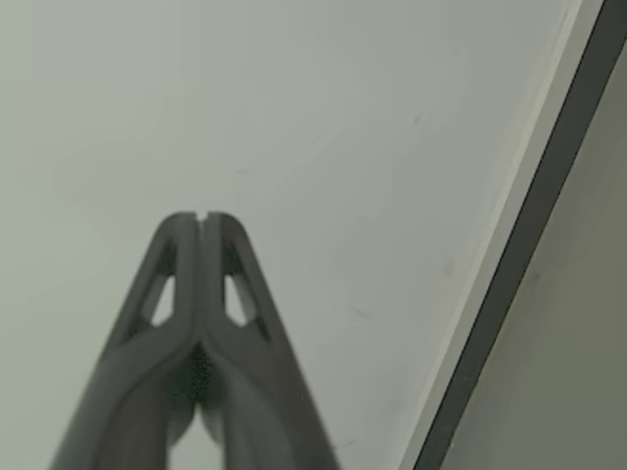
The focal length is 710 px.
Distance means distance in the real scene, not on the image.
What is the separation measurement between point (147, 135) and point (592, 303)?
0.51m

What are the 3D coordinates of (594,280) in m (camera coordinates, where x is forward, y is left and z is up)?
(0.806, -0.300, -0.047)

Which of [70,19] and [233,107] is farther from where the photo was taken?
[233,107]

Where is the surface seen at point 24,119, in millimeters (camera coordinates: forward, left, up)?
(679, 296, 119)

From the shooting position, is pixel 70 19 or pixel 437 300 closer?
pixel 70 19

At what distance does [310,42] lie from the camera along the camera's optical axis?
2.268 ft

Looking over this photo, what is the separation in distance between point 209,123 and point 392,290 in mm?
336

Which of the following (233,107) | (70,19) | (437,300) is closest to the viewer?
(70,19)

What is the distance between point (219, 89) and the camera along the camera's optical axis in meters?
0.70

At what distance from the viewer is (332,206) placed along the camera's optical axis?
81.5 centimetres

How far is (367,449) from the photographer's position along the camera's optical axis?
1096mm

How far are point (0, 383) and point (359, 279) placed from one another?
0.49 meters

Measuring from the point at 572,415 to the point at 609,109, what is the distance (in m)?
0.34

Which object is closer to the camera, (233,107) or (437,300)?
(233,107)

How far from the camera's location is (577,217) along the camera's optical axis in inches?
32.88

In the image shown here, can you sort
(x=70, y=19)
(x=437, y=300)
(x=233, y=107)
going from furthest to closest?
1. (x=437, y=300)
2. (x=233, y=107)
3. (x=70, y=19)

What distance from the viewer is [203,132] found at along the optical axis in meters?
0.73

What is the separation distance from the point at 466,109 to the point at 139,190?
366 millimetres

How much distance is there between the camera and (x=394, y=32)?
702 mm

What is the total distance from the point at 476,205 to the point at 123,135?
0.42m

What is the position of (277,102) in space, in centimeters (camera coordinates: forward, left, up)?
(72.3, 3.8, 13.9)

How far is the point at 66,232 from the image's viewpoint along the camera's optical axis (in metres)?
0.77

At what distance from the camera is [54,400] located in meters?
0.92
